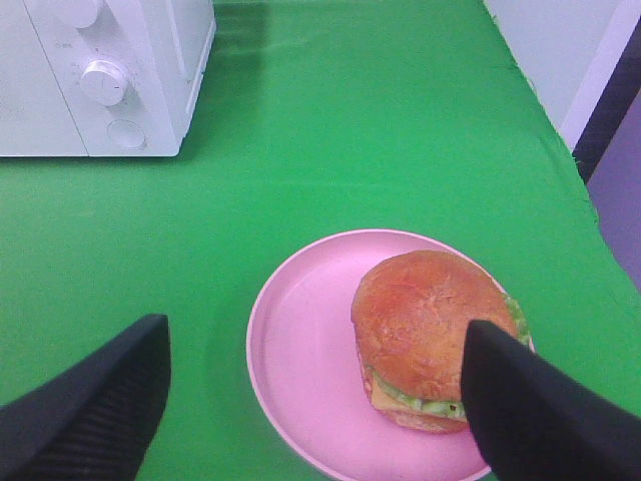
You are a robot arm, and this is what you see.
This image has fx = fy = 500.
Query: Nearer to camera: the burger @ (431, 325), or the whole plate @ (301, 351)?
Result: The burger.
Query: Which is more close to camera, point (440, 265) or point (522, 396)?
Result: Point (522, 396).
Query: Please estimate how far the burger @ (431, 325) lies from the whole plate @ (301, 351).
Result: 122 mm.
